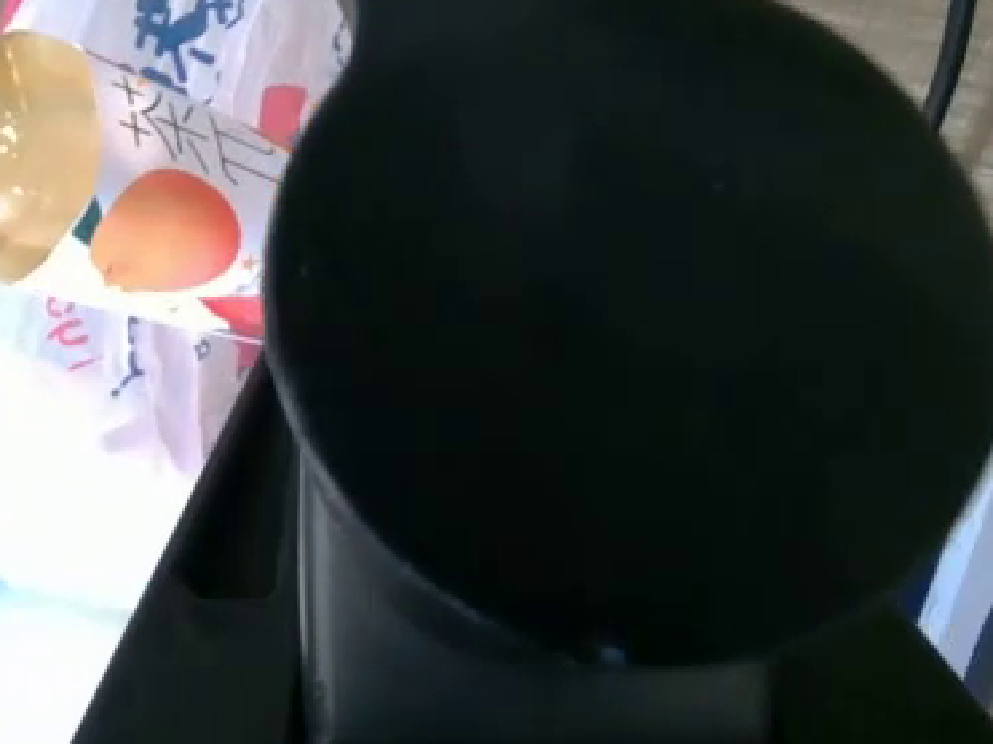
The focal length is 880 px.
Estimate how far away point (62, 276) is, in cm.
24.2
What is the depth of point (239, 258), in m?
0.264
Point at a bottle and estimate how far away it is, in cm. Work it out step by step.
Pixel: (92, 186)
Edge pixels: (8, 283), (77, 49)
Size in the image = sqrt((77 - 8)^2 + (283 - 49)^2) = 244 px
True size: about 6.6 cm
Distance from the camera = focal length * true size / size in the image = 880 * 6.6 / 244 = 23.8 cm
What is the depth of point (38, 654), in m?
1.961
